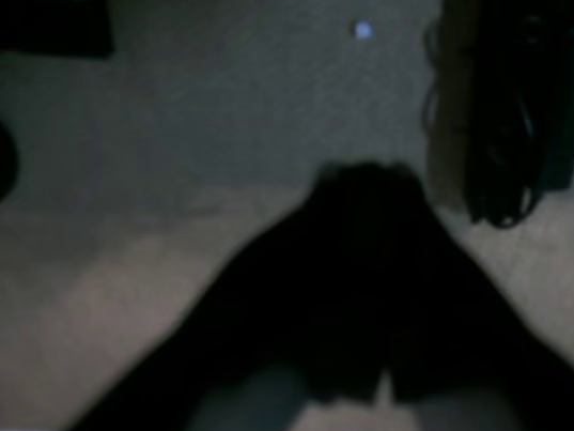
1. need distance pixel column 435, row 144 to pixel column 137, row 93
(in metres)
approx. 0.385 metres
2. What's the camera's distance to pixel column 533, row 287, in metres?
approx. 0.841 metres
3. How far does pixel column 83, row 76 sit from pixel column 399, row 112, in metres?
approx. 0.398 metres
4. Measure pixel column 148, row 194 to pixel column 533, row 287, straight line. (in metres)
approx. 0.586 metres
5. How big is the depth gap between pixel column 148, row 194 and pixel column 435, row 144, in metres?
approx. 0.129 metres
